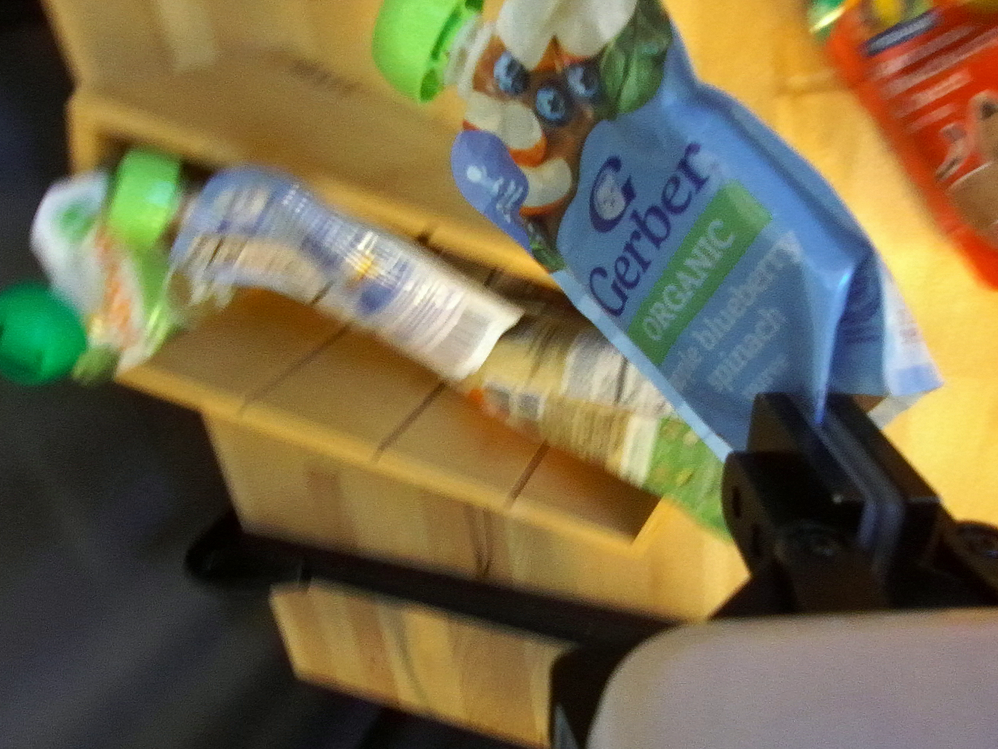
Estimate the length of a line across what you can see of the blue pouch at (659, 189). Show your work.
Real span ≈ 5.7 cm
Edges: (557, 282), (748, 110)
Span in the image = √((748 - 557)² + (282 - 110)²) = 257 px
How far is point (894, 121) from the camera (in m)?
0.256
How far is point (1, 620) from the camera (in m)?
0.556
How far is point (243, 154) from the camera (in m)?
0.268
